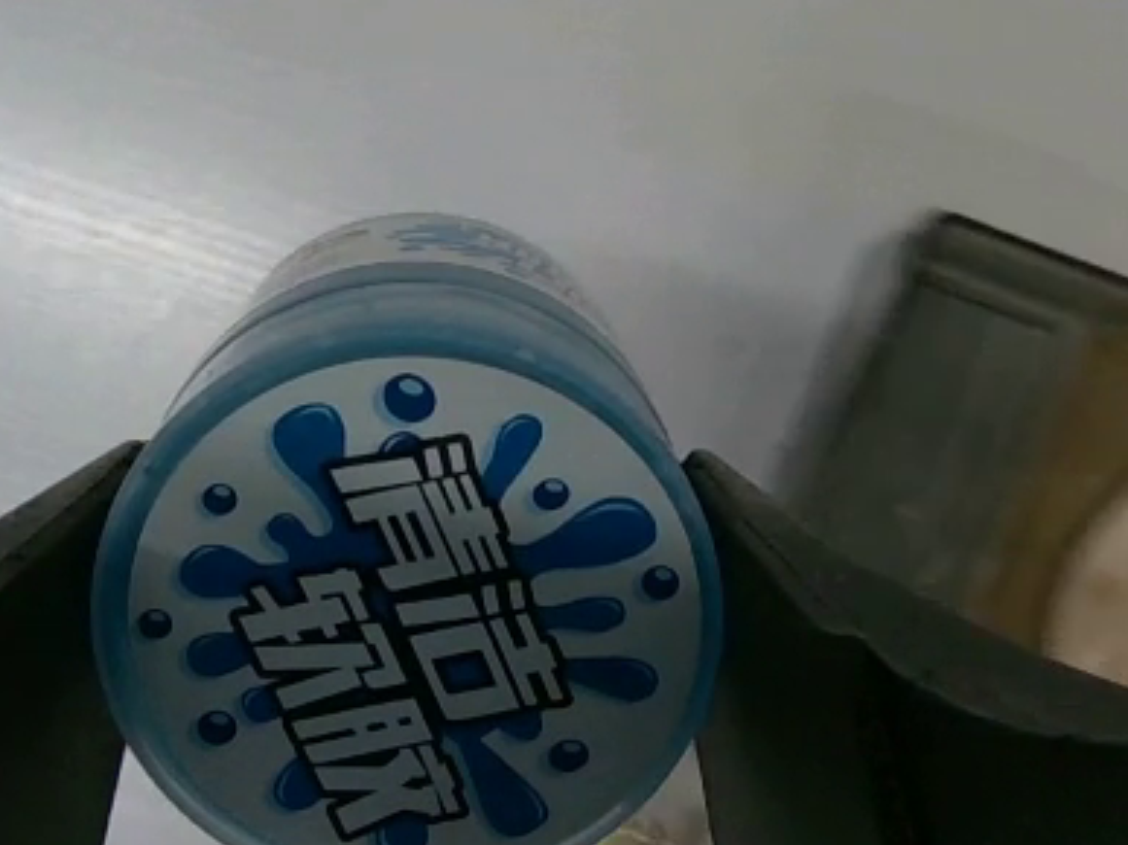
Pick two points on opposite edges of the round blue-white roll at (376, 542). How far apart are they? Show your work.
Actual size ≈ 6.6 cm
Edge pixels: (184, 388), (667, 774)
Size in pixels = √((667 - 184)² + (774 - 388)²) = 618 px
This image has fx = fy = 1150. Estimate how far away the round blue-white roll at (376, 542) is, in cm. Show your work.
Depth = focal length · actual size / size in pixels = 1150 · 6.6 / 618 = 12.3 cm
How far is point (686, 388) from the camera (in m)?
0.358
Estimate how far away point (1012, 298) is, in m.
0.353
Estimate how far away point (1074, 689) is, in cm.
7.4
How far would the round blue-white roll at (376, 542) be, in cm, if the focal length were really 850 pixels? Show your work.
Depth = focal length · actual size / size in pixels = 850 · 6.6 / 618 = 9.1 cm
